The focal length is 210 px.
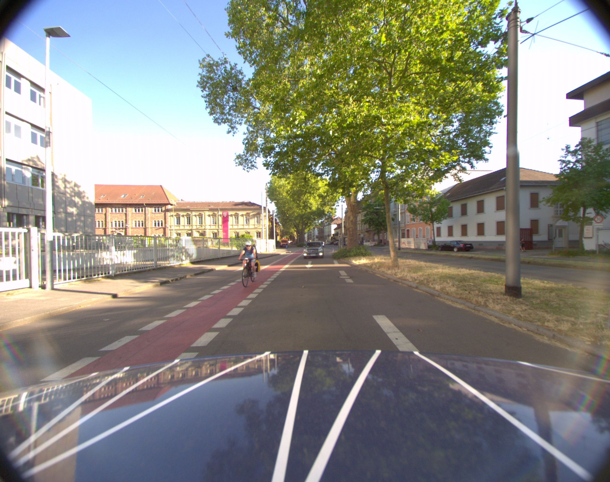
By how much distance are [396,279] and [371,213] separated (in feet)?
160

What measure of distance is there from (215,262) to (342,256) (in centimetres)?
1051

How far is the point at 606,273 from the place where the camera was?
954 centimetres

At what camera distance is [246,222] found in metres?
55.1

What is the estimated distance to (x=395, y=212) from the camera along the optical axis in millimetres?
54567

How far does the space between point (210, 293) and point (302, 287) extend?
319 centimetres

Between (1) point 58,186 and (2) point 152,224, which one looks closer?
(1) point 58,186

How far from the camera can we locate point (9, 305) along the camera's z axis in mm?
5947

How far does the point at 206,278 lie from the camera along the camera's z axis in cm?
1086

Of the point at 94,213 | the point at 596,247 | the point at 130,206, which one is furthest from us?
the point at 130,206

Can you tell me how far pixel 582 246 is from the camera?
66.1 feet

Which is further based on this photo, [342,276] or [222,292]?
[342,276]

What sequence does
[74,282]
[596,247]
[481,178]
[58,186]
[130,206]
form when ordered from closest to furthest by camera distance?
[74,282] → [596,247] → [58,186] → [481,178] → [130,206]

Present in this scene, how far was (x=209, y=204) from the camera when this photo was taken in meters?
56.3

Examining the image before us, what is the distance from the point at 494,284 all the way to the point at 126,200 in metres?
69.2

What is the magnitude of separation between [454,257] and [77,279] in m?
24.6

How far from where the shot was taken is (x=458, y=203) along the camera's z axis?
3456 centimetres

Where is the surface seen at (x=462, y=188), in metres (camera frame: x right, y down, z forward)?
(27.01, -9.46, 37.09)

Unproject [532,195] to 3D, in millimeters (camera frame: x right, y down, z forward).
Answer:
(27534, -5840, 26033)

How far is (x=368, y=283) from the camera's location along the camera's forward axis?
8119 mm

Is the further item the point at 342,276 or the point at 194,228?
the point at 194,228

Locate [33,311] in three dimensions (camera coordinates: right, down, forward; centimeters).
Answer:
(-712, 176, 558)

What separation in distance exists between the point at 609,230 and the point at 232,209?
5789 centimetres
